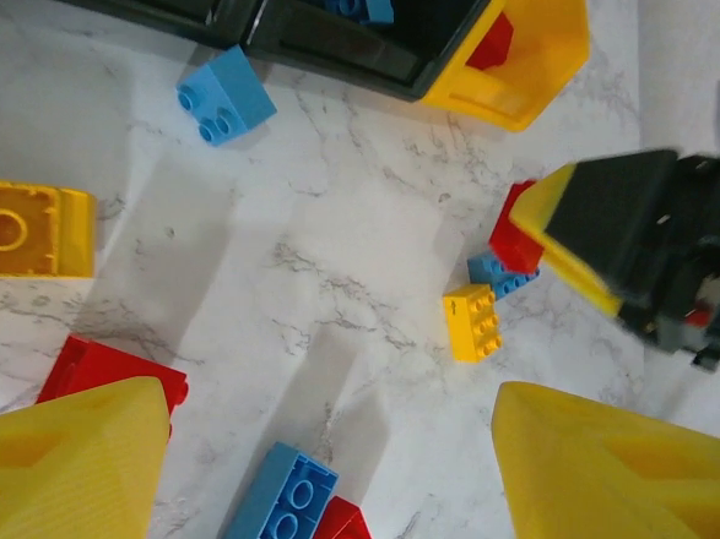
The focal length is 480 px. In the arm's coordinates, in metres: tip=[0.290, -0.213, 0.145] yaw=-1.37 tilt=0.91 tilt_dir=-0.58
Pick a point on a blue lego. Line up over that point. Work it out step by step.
Blue lego: at (285, 501)
Where the gripper would land: (141, 353)
Gap right in the picture: about 0.074 m
Gap up in the picture: about -0.074 m
Picture right, in the arm's axes = (cos(yaw), sin(yaw)) = (cos(-1.37), sin(-1.37)) = (0.199, -0.980)
Picture up, in the arm's axes = (-sin(yaw), cos(yaw)) = (0.980, 0.199)
Move = gap right * picture right + gap up * picture up = 0.074 * (0.199, -0.980) + (-0.074) * (0.980, 0.199) = (-0.058, -0.087) m
Goal = tip + move = (0.290, -0.213) + (-0.058, -0.087) = (0.232, -0.300) m
Distance to move = sqrt((-0.058)^2 + (-0.087)^2) = 0.105 m
Already lined up (within 0.02 m)? 0.105 >= 0.02, so no
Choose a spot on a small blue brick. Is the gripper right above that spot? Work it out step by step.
Small blue brick: at (487, 270)
Where the gripper would land: (141, 353)
Gap right in the picture: about 0.250 m
Gap up in the picture: about 0.041 m
Picture right, in the arm's axes = (cos(yaw), sin(yaw)) = (cos(-1.37), sin(-1.37)) = (0.199, -0.980)
Picture up, in the arm's axes = (-sin(yaw), cos(yaw)) = (0.980, 0.199)
Move = gap right * picture right + gap up * picture up = 0.250 * (0.199, -0.980) + 0.041 * (0.980, 0.199) = (0.090, -0.237) m
Goal = tip + move = (0.290, -0.213) + (0.090, -0.237) = (0.380, -0.450) m
Distance to move = sqrt(0.090^2 + (-0.237)^2) = 0.254 m
Lined up (within 0.02 m)? 0.254 >= 0.02, so no
